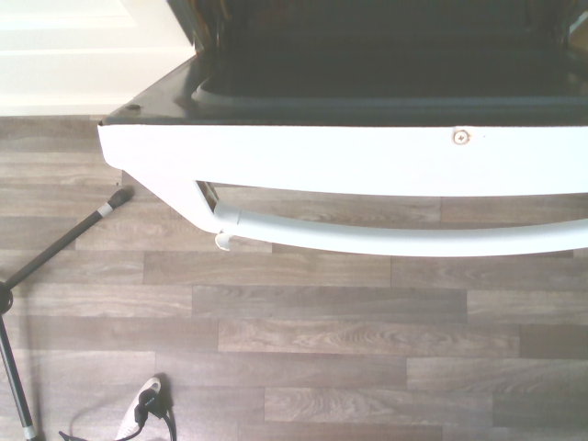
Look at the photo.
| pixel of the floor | x=303, y=349 |
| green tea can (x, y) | no green tea can in view |
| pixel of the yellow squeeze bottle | yellow squeeze bottle not found |
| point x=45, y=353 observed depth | 1077 mm |
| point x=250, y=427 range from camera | 1070 mm |
